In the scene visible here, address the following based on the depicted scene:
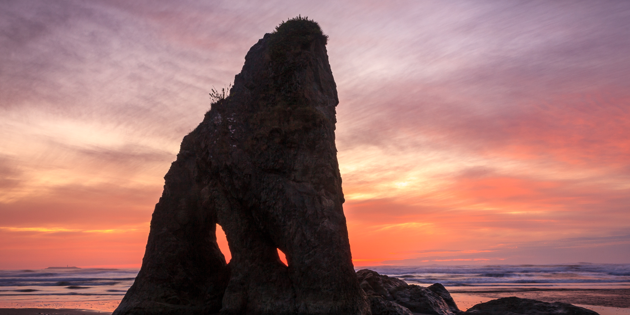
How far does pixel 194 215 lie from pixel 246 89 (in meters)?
3.99

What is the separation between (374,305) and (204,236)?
539 cm

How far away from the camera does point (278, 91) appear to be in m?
11.4

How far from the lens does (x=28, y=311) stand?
14.7 metres

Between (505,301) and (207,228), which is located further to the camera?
(207,228)

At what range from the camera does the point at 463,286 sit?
98.4ft

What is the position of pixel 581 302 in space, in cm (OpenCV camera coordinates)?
(1016, 555, 1633)

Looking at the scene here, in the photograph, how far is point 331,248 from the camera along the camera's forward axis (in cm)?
1003

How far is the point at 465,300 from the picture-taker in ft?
59.6

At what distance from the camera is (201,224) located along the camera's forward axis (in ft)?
42.7

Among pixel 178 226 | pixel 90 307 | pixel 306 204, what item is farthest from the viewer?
pixel 90 307

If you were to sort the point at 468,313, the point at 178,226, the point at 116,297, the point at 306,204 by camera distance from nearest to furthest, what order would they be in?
the point at 468,313 → the point at 306,204 → the point at 178,226 → the point at 116,297

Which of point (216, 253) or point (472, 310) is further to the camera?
point (216, 253)

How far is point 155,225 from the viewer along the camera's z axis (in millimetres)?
12670

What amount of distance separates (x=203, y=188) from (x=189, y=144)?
66.1 inches

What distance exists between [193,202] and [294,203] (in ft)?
12.7

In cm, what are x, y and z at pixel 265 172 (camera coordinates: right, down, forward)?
(-124, 39, 1099)

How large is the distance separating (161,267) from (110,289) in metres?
20.6

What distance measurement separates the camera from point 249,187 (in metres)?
11.1

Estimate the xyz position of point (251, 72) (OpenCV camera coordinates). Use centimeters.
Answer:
(-172, -231, 1205)

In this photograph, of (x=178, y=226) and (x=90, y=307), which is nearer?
(x=178, y=226)

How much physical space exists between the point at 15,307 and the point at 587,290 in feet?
90.9

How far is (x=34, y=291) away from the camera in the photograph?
28829 mm
